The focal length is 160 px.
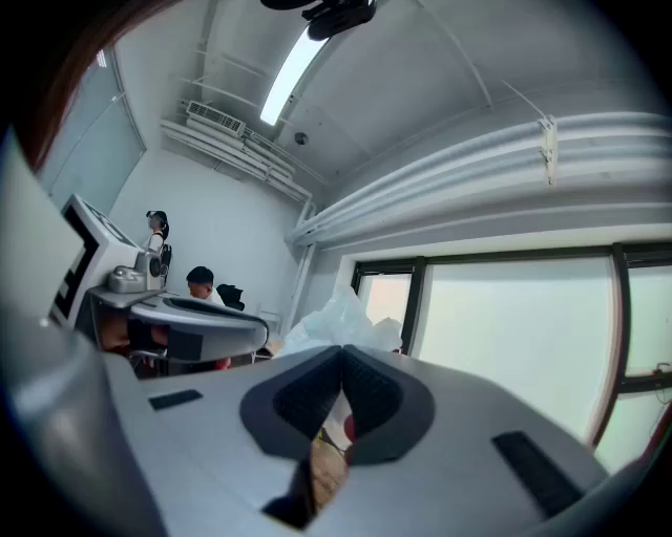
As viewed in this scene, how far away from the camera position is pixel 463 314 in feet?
3.425

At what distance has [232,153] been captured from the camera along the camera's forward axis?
5.742 feet

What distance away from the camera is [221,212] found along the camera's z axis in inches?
83.18

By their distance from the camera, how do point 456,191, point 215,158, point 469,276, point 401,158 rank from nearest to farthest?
point 456,191, point 469,276, point 401,158, point 215,158

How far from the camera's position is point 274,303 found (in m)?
2.560

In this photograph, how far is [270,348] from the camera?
1.048m

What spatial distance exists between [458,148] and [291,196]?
2.549 m

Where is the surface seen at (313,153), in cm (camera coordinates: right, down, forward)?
(-44.1, -187.2, 227.9)

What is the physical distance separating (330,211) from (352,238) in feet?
2.007

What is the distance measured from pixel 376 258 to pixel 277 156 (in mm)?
2328

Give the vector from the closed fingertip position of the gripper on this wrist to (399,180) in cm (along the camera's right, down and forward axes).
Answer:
(38.2, -59.6, 79.1)

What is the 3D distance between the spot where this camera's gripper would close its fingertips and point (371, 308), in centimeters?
182.9

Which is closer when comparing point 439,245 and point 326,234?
point 439,245

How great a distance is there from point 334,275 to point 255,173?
201.0cm

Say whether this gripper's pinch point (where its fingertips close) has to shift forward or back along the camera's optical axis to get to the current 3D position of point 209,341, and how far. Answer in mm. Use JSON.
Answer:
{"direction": "back", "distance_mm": 26}

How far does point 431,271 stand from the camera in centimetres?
139.2

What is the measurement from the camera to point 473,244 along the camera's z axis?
943 mm

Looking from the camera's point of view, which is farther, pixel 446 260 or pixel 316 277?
pixel 316 277

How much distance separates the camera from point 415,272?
1.445 meters

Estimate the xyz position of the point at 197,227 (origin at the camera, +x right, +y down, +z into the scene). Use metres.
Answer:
(-2.173, -0.607, 1.908)

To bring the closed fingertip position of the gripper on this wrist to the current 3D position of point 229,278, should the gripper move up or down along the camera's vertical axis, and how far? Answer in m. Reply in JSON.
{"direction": "down", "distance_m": 0.131}

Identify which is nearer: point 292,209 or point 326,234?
point 326,234

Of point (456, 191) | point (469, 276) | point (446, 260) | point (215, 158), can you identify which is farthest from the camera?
point (215, 158)

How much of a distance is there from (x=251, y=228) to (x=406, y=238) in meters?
2.351

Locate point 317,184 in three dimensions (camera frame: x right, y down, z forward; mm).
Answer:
(-428, -1574, 2801)

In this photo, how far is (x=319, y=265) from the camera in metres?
2.504

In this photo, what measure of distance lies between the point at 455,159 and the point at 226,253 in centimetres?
284.7
